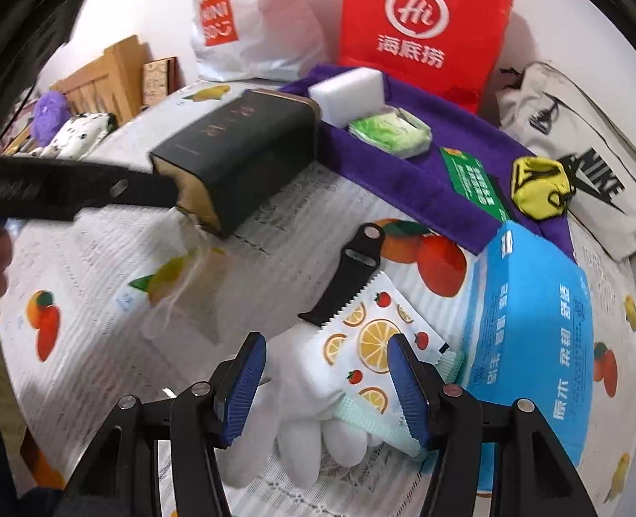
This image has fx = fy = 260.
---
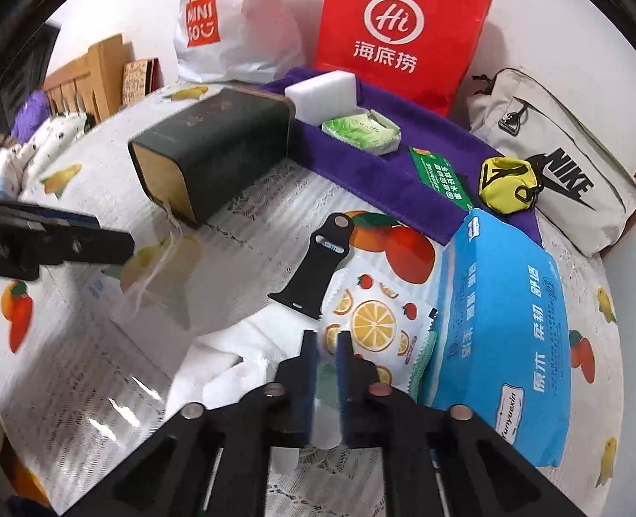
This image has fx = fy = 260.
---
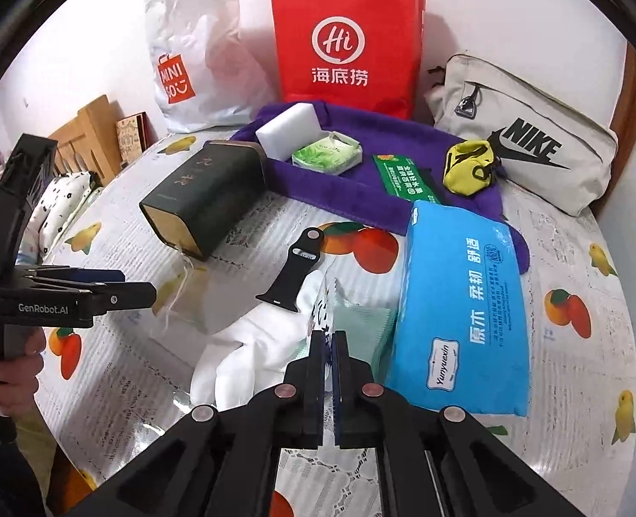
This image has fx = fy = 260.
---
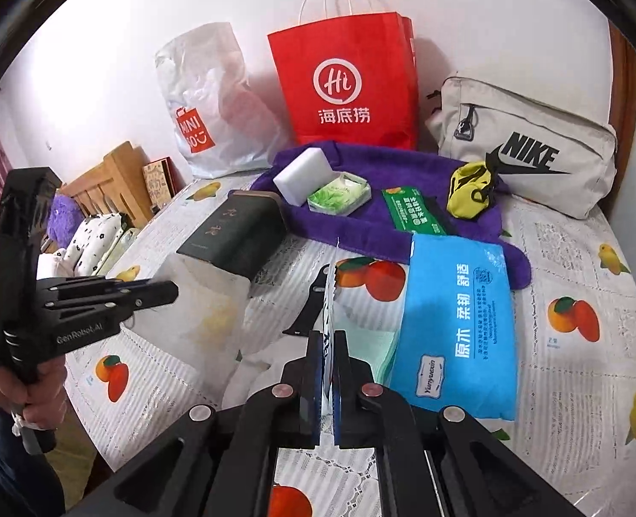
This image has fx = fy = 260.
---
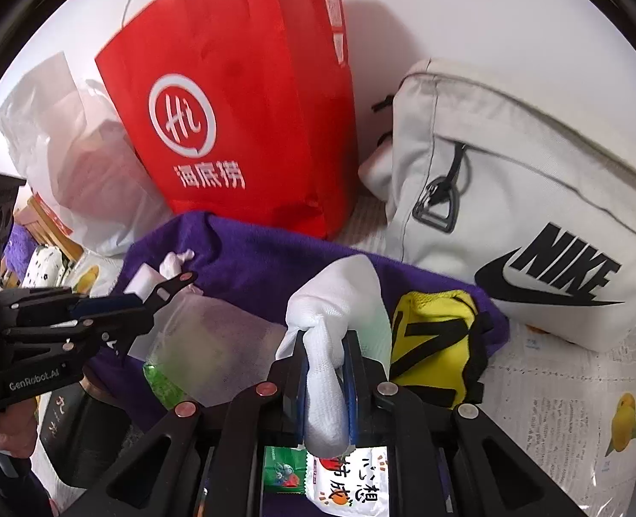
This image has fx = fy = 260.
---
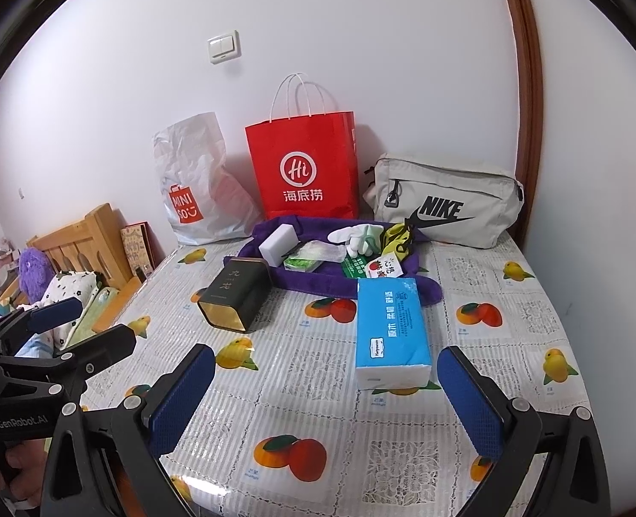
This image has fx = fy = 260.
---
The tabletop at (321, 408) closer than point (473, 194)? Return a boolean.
true
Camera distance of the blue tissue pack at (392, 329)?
~29.7 cm
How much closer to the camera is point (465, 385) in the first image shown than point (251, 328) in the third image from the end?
14.3 cm
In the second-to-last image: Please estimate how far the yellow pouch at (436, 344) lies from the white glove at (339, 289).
~7.2 cm
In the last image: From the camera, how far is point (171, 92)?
~58.9 cm
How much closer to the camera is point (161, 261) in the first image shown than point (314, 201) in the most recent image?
43.2 cm
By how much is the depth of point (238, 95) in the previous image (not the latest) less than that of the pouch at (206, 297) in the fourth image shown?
5.1 cm
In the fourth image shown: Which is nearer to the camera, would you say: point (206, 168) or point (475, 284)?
point (475, 284)
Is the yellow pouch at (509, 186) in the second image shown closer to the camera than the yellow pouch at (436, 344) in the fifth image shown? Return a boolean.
false
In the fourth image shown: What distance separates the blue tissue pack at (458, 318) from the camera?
~15.5 cm
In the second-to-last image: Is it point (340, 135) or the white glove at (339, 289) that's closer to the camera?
the white glove at (339, 289)
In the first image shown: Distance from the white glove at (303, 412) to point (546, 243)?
~17.9 cm
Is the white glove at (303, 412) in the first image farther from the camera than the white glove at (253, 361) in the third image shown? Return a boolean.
false
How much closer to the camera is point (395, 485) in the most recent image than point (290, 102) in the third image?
21.2 cm
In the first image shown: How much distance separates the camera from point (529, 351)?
~8.8 cm
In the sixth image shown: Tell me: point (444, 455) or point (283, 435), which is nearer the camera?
point (444, 455)
